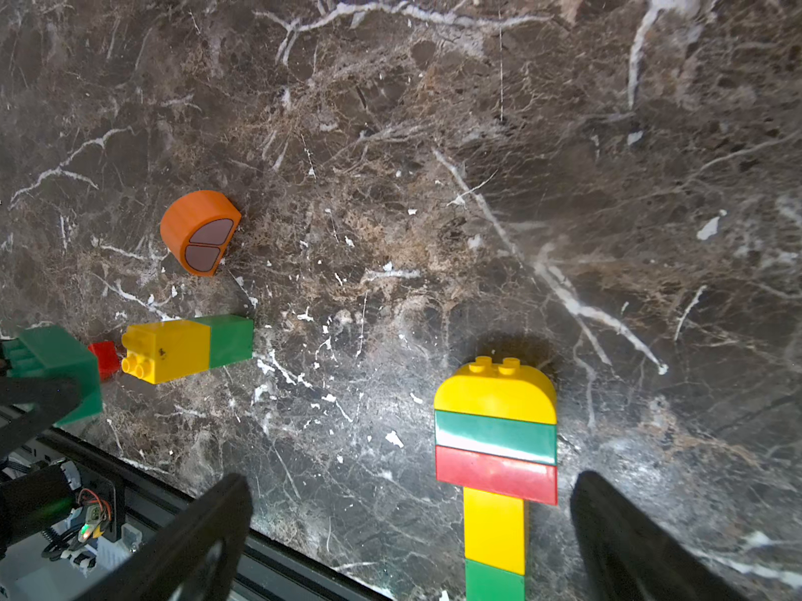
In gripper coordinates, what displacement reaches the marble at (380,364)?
left: 2.4cm, down: 5.8cm, forward: 13.2cm
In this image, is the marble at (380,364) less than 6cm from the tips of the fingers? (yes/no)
no
